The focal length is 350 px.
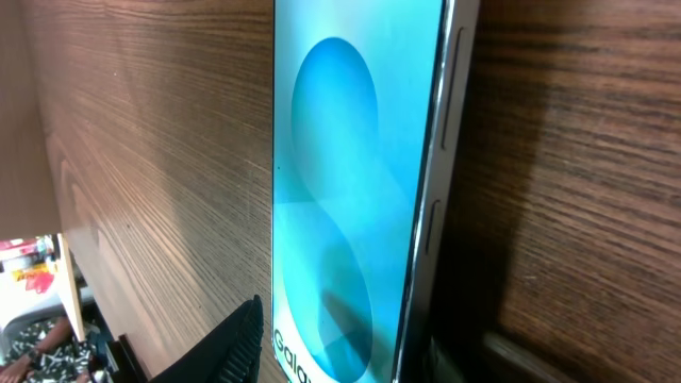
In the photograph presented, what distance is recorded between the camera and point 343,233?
0.287 ft

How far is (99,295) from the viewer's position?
493 mm

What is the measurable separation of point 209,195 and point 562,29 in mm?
160

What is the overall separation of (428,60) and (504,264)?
0.048 metres

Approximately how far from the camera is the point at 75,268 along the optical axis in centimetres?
165.0

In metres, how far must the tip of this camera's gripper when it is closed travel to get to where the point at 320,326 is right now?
0.010

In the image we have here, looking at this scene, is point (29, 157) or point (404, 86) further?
point (29, 157)

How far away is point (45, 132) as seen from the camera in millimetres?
594

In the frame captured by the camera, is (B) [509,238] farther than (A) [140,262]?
No

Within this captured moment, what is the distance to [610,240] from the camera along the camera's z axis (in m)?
0.063

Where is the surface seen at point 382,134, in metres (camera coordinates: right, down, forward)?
(0.010, -0.012, 0.073)

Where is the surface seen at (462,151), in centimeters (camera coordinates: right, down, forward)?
(2.9, -0.9, 7.9)

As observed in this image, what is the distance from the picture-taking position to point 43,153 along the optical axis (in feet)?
2.011

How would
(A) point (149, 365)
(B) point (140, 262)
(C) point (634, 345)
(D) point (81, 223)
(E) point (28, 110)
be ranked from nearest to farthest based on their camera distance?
(C) point (634, 345)
(B) point (140, 262)
(A) point (149, 365)
(D) point (81, 223)
(E) point (28, 110)

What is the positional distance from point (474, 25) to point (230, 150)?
0.117 m

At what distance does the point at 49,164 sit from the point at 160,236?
1.819ft

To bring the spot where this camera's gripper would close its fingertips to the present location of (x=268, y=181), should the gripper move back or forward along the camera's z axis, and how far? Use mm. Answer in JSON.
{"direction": "forward", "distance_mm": 42}

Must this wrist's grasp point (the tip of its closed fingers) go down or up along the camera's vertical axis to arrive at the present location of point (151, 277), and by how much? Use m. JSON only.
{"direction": "down", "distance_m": 0.036}

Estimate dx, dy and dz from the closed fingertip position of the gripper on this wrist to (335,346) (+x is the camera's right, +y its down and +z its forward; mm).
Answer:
(0, 9, 3)

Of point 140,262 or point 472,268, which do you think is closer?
point 472,268

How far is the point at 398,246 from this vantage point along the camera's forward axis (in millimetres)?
75

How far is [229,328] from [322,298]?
31 mm

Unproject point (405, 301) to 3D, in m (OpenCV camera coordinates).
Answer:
(0.015, 0.025, 0.077)

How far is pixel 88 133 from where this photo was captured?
0.351 meters

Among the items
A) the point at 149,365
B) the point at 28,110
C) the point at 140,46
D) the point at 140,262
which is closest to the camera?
the point at 140,46

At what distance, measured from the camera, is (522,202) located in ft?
0.236

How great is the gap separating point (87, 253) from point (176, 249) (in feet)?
1.217
